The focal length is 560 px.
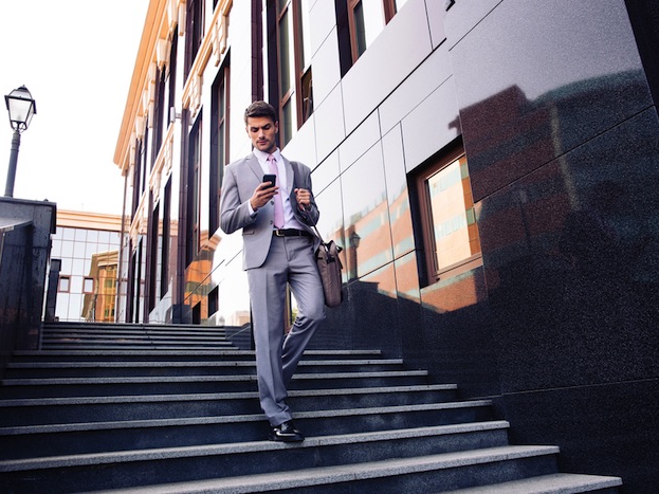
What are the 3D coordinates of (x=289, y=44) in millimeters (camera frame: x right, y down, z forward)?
(-814, -4095, 11441)

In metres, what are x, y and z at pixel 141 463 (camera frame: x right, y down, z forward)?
(-0.99, 1.14, 2.97)

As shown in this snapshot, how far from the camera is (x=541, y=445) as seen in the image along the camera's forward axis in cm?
379

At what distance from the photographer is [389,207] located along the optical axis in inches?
258

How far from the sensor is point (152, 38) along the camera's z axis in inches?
1040

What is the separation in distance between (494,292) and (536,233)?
627 millimetres

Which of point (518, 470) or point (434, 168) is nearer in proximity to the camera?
point (518, 470)

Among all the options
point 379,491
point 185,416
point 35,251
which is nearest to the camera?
point 379,491

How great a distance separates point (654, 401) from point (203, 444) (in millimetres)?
2605

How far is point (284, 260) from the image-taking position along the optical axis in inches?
139

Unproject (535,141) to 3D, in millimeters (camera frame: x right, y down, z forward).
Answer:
(1458, -748, 3983)

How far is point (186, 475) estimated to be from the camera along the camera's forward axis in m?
3.05

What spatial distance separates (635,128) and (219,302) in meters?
11.3

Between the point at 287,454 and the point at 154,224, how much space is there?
21362mm

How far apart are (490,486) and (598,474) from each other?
0.68 meters

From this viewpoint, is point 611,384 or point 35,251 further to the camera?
point 35,251

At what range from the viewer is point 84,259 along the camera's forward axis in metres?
46.8

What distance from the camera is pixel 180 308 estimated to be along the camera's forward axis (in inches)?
674

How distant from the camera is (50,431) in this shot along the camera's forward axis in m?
3.17

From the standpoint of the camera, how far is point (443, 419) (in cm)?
437

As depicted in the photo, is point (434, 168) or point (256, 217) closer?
point (256, 217)

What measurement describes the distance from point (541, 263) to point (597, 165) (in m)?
0.77

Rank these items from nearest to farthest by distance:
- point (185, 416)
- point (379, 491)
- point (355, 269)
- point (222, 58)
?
1. point (379, 491)
2. point (185, 416)
3. point (355, 269)
4. point (222, 58)
